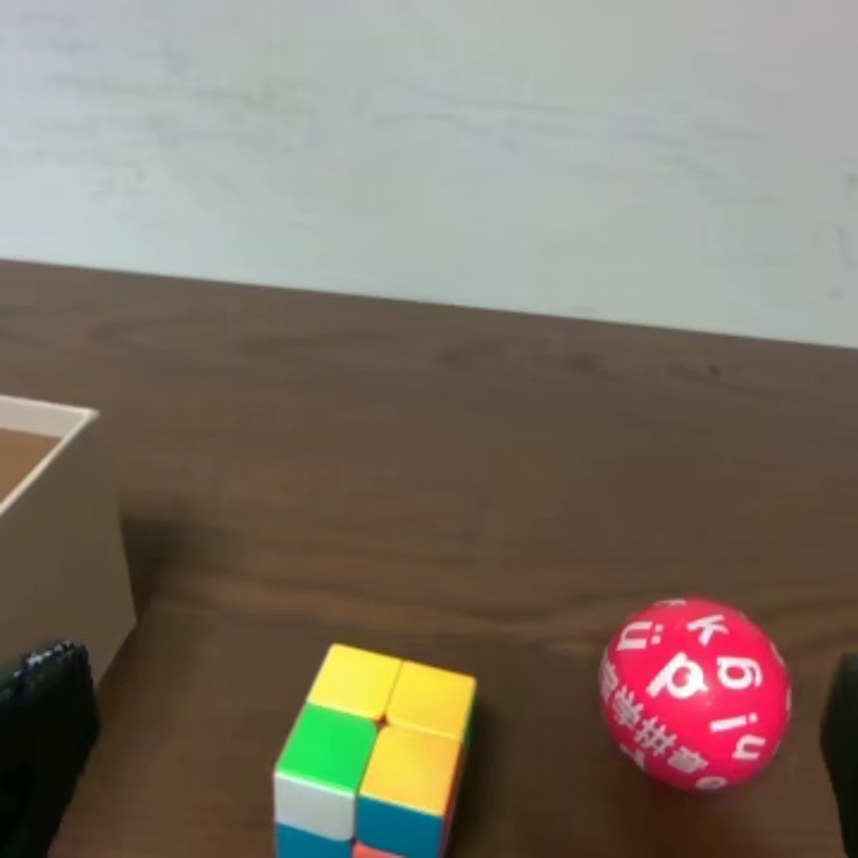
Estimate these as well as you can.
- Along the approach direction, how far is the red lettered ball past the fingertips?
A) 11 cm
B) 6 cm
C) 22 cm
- A
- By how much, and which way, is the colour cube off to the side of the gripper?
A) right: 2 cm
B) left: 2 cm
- B
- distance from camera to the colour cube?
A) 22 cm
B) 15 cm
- A
